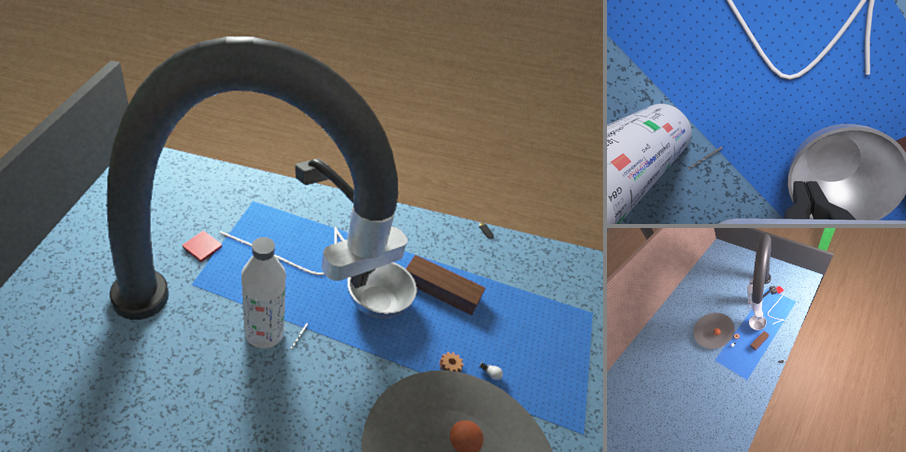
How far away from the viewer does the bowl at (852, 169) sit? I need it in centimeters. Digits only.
21.5
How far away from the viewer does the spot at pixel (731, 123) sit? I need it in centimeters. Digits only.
21.2
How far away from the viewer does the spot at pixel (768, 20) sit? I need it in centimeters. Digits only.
18.0
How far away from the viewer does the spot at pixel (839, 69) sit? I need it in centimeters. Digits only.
18.9
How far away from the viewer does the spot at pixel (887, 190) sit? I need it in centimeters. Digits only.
19.0
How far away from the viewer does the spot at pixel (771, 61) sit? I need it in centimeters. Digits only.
19.1
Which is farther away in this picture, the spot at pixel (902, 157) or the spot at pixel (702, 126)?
spot at pixel (702, 126)
